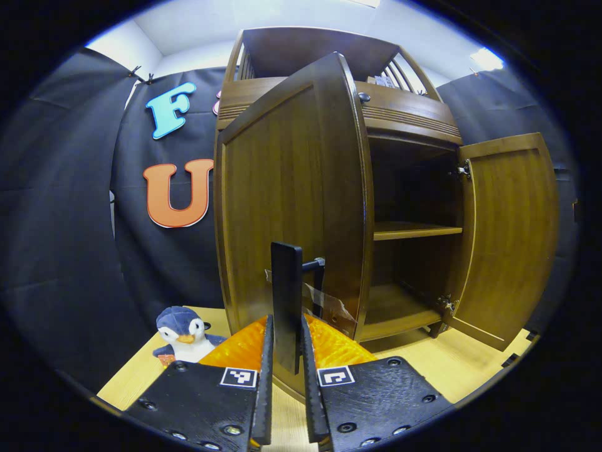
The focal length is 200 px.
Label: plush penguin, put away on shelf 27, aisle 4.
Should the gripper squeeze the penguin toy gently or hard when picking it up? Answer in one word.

Gently

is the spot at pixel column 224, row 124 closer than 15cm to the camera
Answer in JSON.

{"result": false}

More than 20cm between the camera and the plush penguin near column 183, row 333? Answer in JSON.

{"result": true}

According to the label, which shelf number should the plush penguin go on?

The plush penguin should go on shelf 27.

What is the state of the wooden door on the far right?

Wide open

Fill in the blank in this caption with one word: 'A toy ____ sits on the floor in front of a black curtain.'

Penguin

